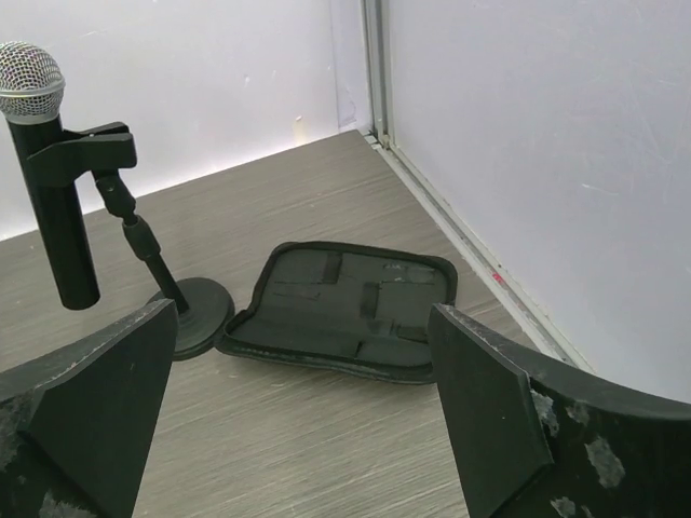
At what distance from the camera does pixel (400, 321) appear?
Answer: 48.0 centimetres
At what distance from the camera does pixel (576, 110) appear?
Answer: 38.3 centimetres
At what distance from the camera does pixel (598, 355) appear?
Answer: 44.3 centimetres
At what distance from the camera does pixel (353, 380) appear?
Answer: 44.2 centimetres
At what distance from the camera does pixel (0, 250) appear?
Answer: 65.4 centimetres
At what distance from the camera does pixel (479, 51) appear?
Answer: 47.8 centimetres
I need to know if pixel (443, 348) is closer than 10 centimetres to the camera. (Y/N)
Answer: N
